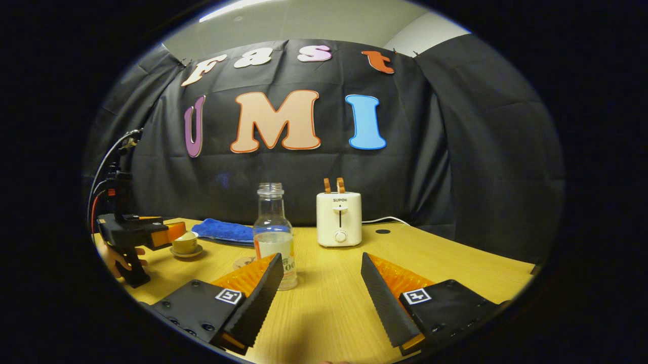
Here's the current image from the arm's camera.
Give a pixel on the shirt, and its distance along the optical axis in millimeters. I can't find the shirt in this picture.
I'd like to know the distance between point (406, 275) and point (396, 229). approx 550 millimetres
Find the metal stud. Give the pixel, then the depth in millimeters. This photo doesn't show any metal stud.
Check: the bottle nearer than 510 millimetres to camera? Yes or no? yes
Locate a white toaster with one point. (339, 217)
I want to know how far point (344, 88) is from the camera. I'd say 647 millimetres.
